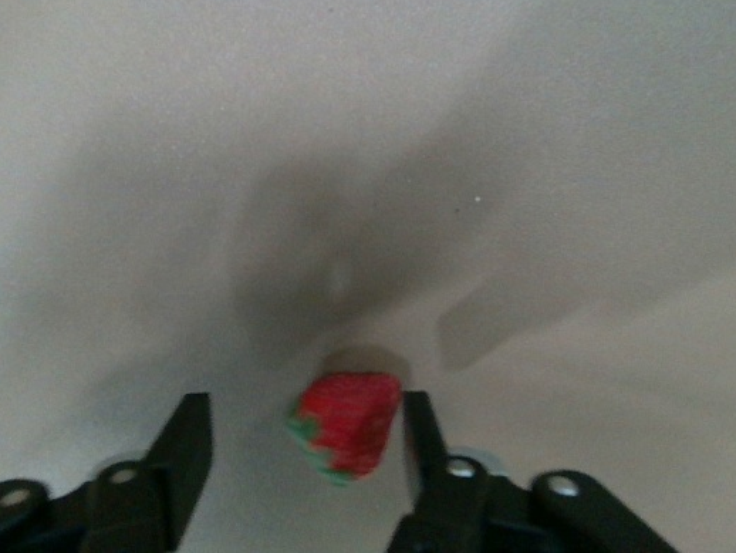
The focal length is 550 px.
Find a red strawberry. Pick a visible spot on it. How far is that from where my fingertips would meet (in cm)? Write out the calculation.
Where the fingertips would meet: at (306, 414), depth ~ 16.4 cm
Red strawberry: at (341, 418), depth ~ 16.3 cm
Forward = object depth - fingertip depth = 16.3 - 16.4 = -0.1 cm
Right of the fingertips ~ 1.0 cm
Down from the fingertips ~ 0.1 cm
Straight-line distance = sqrt(forward**2 + right**2 + down**2) = sqrt((-0.1)**2 + 1.0**2 + 0.1**2) = 1.0 cm
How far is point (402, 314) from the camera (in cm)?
17.4
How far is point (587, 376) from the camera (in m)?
0.179
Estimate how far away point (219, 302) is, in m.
0.177
